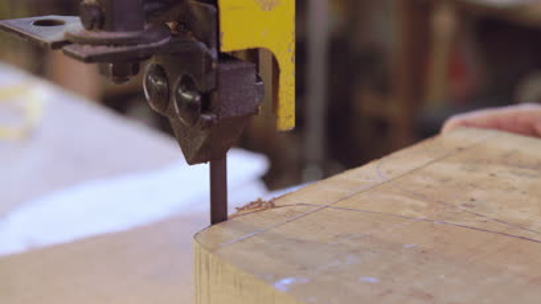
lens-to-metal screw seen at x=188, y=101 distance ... 324 mm
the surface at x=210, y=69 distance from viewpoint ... 319 mm
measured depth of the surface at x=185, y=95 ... 325 mm
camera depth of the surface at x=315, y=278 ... 311 mm
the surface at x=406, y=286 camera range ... 308 mm
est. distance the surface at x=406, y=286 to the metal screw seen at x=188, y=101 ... 79 mm
